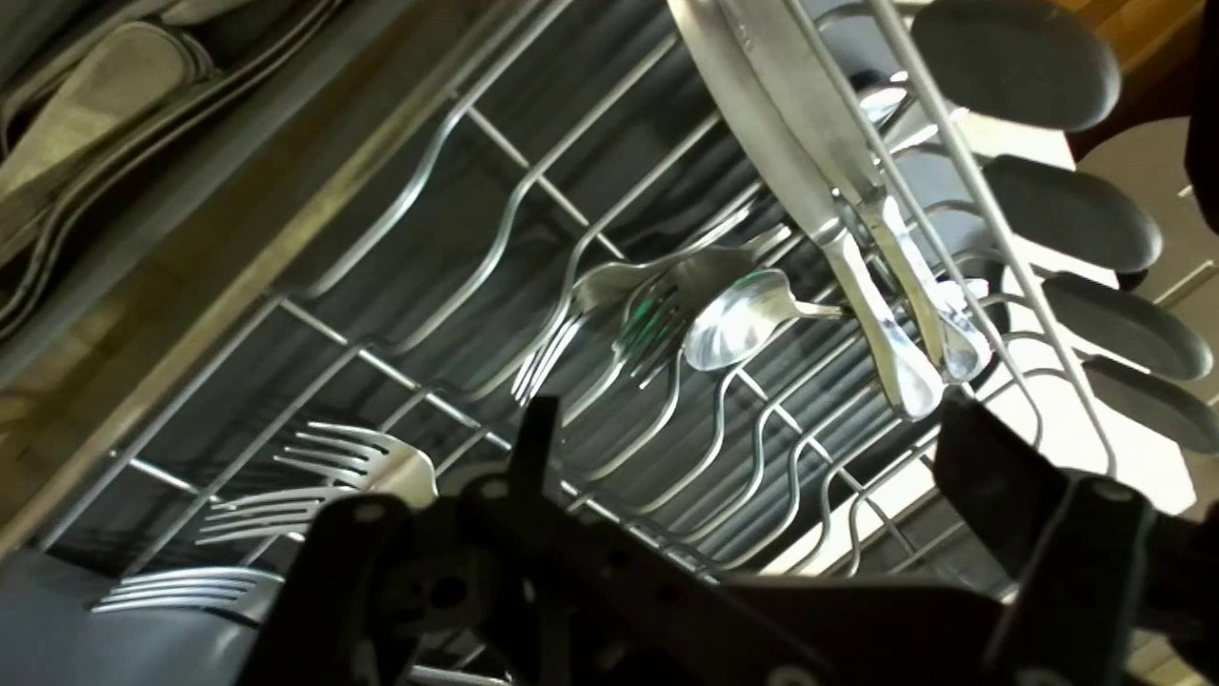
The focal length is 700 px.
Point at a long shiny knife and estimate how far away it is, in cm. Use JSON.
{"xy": [911, 384], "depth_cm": 31.2}
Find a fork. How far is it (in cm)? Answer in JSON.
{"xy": [230, 589], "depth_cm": 27.3}
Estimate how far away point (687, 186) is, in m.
0.268
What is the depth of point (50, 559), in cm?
24.8
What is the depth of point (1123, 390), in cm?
28.0
